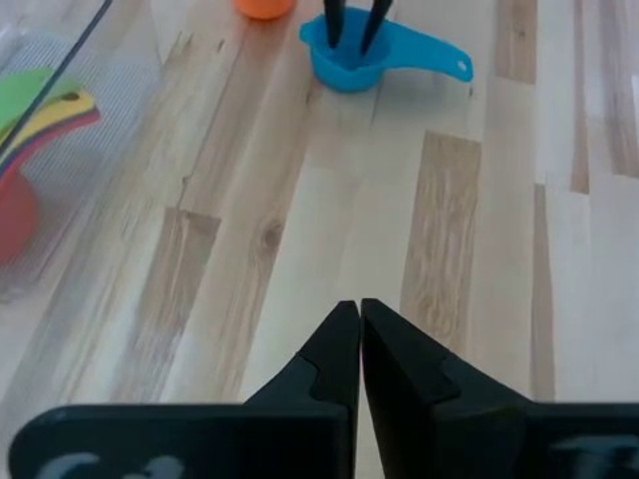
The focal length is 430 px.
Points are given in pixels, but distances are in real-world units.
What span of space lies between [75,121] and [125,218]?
69 millimetres

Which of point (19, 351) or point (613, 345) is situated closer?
point (19, 351)

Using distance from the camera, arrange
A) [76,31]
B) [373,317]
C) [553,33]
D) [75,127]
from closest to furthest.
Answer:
[373,317] → [75,127] → [76,31] → [553,33]

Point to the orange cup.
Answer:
(264, 7)

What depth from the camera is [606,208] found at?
0.33 meters

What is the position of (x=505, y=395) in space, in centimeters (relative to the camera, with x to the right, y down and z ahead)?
(2.6, 2.2, 6.1)

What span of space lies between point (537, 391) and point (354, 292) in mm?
132

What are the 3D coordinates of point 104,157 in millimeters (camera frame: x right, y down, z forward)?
(-157, -60, 314)

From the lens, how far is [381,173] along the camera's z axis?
1.072 feet

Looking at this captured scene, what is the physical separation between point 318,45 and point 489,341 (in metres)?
0.24

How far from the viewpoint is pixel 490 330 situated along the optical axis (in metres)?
0.28

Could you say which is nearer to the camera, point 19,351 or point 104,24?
point 19,351

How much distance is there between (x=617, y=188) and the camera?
0.34 metres

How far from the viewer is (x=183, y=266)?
0.29m

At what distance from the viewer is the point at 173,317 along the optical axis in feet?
0.90

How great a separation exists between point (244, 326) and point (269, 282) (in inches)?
1.30

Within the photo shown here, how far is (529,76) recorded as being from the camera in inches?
14.90

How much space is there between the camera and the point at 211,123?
33.3 centimetres
